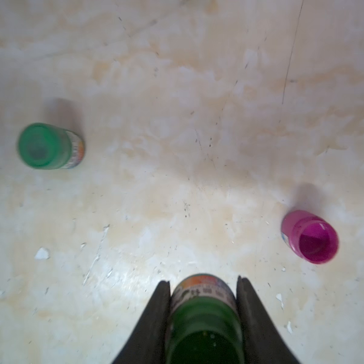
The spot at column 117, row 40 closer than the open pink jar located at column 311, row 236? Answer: No.
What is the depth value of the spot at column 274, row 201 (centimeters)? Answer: 17.6 cm.
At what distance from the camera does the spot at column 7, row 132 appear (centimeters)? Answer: 20.7 cm.
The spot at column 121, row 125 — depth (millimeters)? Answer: 191 mm.
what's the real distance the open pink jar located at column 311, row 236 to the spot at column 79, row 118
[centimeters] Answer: 22.1 cm.
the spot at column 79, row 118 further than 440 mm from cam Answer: No.
